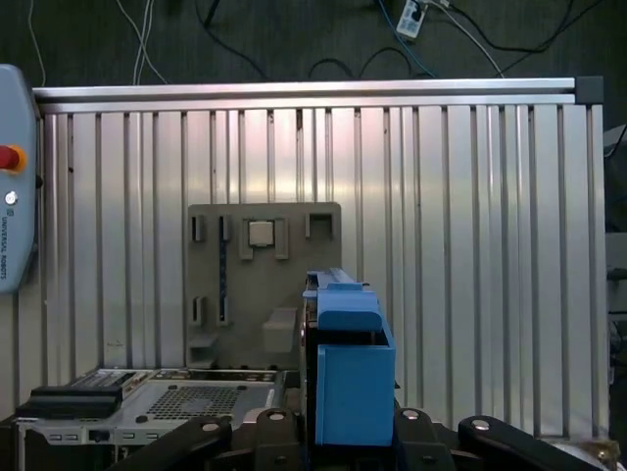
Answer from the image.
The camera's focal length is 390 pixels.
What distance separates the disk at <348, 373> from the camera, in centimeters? About 10.6 cm
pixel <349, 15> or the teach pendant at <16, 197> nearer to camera The teach pendant at <16, 197>
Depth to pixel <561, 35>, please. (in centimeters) About 138.0 cm
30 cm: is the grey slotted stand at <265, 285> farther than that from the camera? Yes
